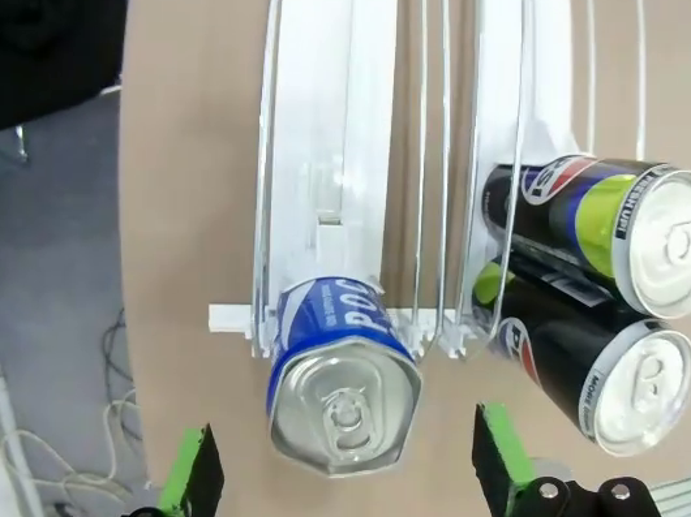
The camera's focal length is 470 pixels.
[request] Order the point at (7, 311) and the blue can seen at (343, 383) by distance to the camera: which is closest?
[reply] The blue can seen at (343, 383) is in front.
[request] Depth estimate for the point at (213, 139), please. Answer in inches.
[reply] Roughly 10.1 in from the viewpoint.
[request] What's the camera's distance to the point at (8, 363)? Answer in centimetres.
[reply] Close to 115.6 cm.
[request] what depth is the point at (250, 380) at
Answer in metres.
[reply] Around 0.290 m.
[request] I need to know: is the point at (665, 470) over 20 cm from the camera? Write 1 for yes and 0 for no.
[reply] 1
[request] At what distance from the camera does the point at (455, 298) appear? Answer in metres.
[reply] The depth is 0.286 m.
